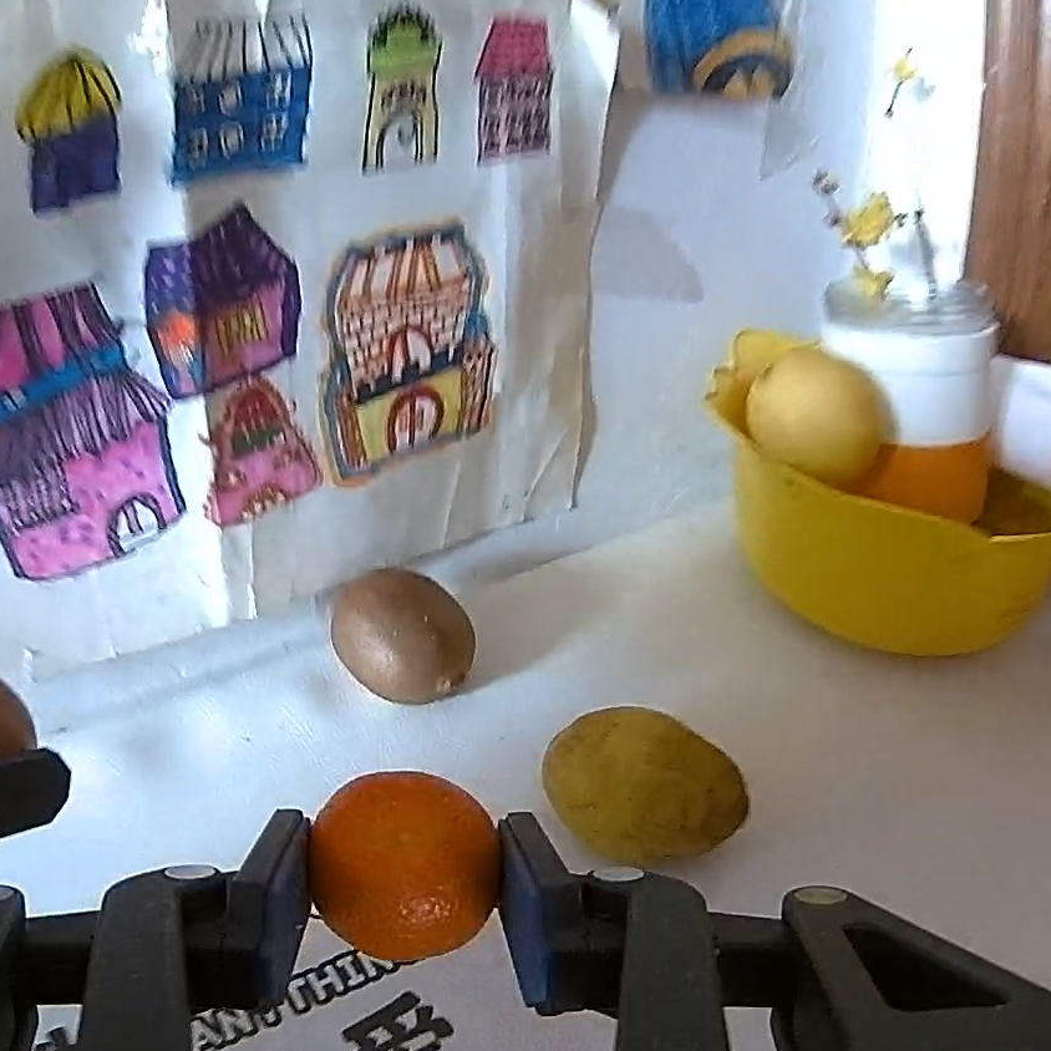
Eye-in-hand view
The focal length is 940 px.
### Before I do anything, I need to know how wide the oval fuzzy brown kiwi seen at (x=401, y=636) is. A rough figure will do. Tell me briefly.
The oval fuzzy brown kiwi seen at (x=401, y=636): about 6 cm.

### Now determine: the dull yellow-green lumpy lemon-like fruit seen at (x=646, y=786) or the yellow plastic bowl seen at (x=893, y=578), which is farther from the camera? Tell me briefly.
The yellow plastic bowl is the farther one.

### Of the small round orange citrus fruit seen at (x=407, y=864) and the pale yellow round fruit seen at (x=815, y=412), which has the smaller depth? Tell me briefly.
It looks like the small round orange citrus fruit is nearer.

